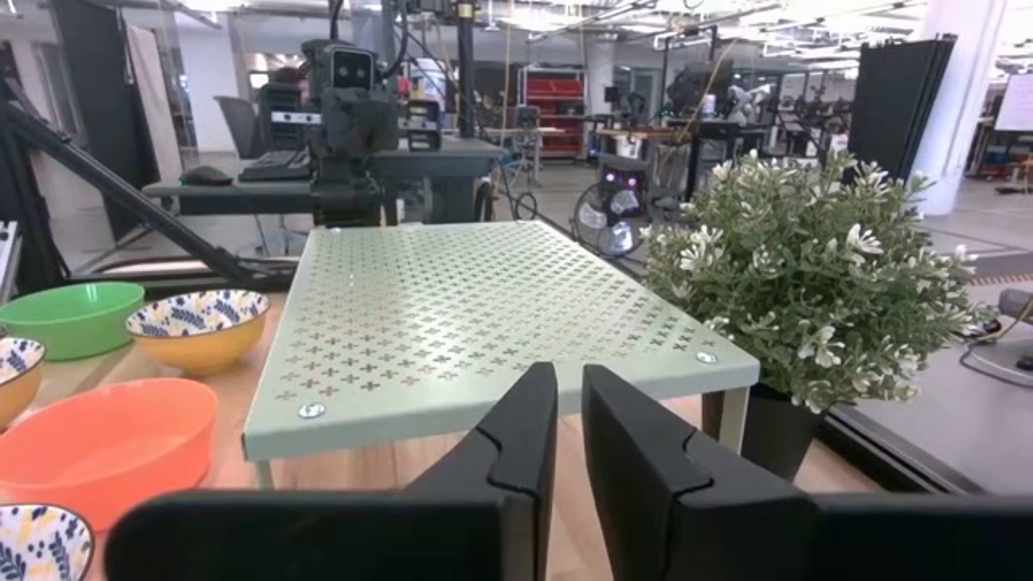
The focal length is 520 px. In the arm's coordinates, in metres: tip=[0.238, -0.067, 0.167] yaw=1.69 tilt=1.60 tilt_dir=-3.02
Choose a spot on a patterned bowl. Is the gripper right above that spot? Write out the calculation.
Patterned bowl: at (44, 533)
Where the gripper would land: (555, 575)
Gap right in the image ≈ -0.237 m
Gap up in the image ≈ 0.102 m
Image right, in the arm's axes = (cos(yaw), sin(yaw)) = (cos(1.69), sin(1.69)) = (-0.119, 0.993)
Image up, in the arm's axes = (-sin(yaw), cos(yaw)) = (-0.993, -0.119)
Move = gap right · image right + gap up · image up = -0.237 · (-0.119, 0.993) + 0.102 · (-0.993, -0.119) = (-0.073, -0.247) m
New position = tip + move = (0.238, -0.067) + (-0.073, -0.247) = (0.165, -0.314) m
Length of the move = √((-0.073)² + (-0.247)²) = 0.258 m
Lined up (within 0.02 m)? 0.258 ≥ 0.02, so no
